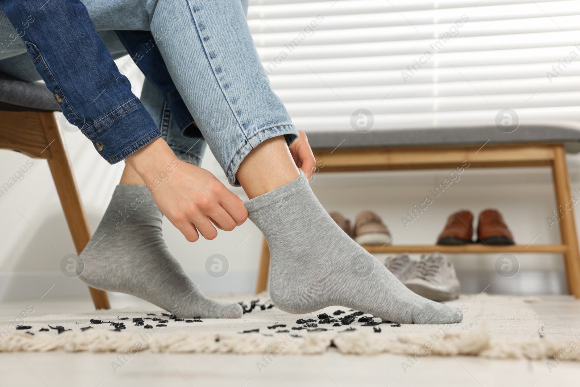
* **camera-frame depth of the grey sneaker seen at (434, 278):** 1.28 m
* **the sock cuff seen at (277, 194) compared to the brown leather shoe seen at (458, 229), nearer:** The sock cuff
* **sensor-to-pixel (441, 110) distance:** 1.87 m
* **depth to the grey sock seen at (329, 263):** 0.75 m
